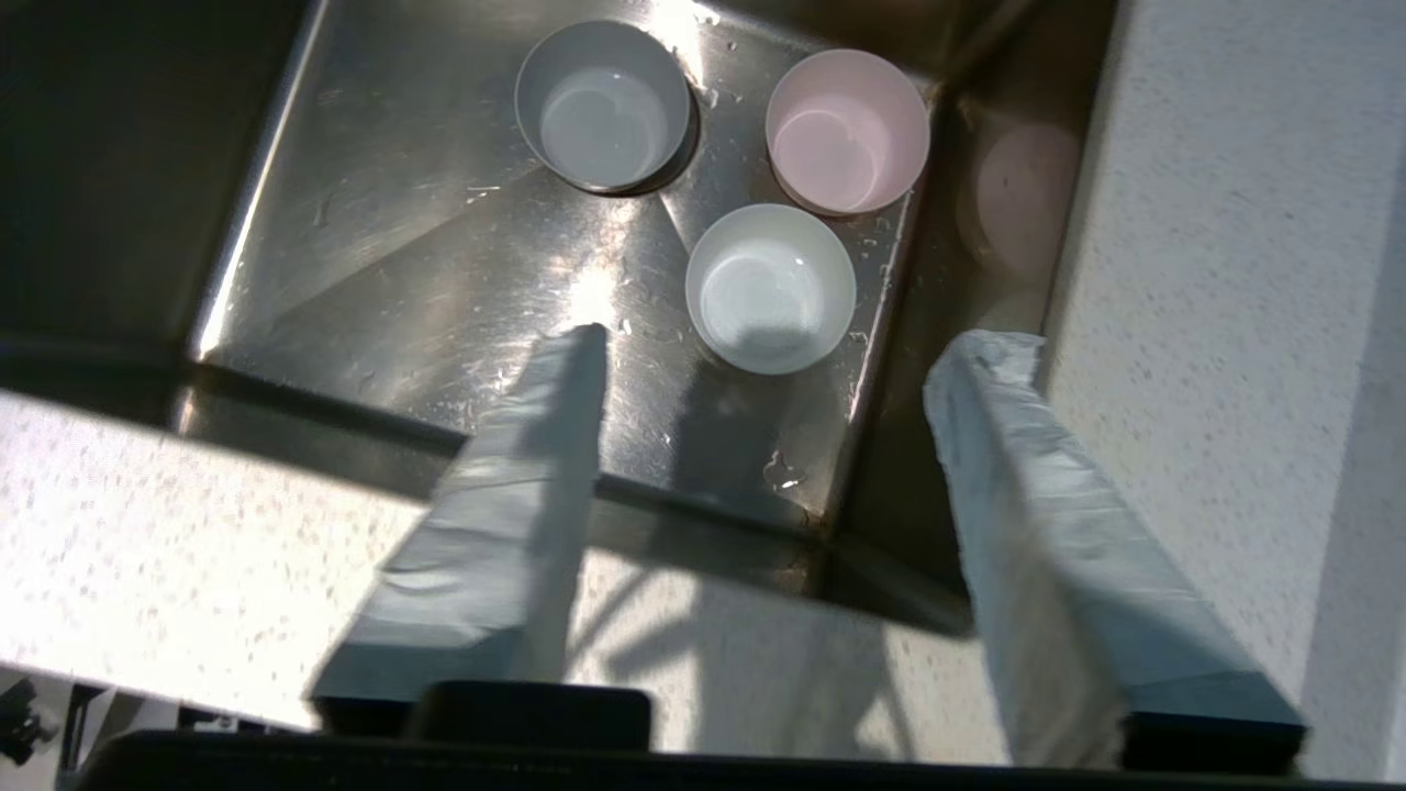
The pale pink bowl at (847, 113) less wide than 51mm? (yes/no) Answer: no
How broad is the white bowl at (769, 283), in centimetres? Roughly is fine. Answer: ~13cm
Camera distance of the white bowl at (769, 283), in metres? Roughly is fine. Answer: ~0.55m
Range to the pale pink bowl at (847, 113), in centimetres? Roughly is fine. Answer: ~57cm
